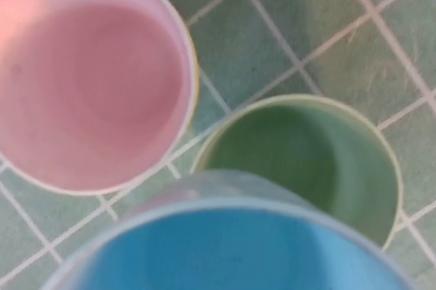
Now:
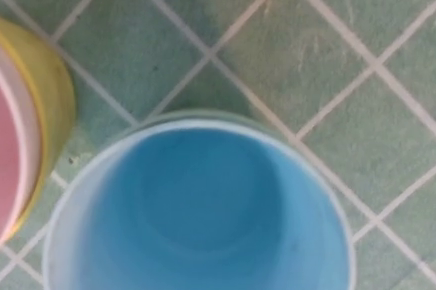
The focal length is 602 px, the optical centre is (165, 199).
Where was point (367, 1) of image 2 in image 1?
[430, 45]
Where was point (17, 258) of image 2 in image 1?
[106, 204]
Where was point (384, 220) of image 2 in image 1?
[414, 223]
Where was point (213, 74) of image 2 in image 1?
[298, 81]
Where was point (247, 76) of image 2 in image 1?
[325, 88]
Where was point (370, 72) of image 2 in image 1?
[423, 101]
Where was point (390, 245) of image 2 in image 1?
[415, 244]
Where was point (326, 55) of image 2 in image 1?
[391, 82]
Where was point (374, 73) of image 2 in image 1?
[426, 103]
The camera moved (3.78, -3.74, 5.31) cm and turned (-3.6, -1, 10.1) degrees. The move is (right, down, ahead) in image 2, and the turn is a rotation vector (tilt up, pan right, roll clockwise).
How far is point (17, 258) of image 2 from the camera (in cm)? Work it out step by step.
In image 1: (106, 204)
Lens distortion: small
Corrected for the turn = (106, 204) rotated by (3.6, 1, -10.1) degrees = (115, 176)
Parallax in x = 115 - 17 = 98 px
Pixels from centre = 115 - 165 = -50 px
Depth = (focal length * move right - pixels from centre * move ahead) / parallax = (602 * 3.78 - (-50) * 5.31) / 98 = (2275.56 - (-265.5)) / 98 = 2541.06 / 98 = 25.9 cm
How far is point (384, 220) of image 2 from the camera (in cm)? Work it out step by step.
In image 1: (414, 223)
Lens distortion: small
Corrected for the turn = (414, 223) rotated by (3.6, 1, -10.1) degrees = (424, 140)
Parallax in y = 140 - 220 = -80 px
Pixels from centre = 140 - 199 = -59 px
Depth = (focal length * move down - pixels from centre * move ahead) / parallax = (602 * (-3.74) - (-59) * 5.31) / (-80) = (-2251.48 - (-313.29)) / (-80) = -1938.19 / (-80) = 24.2 cm
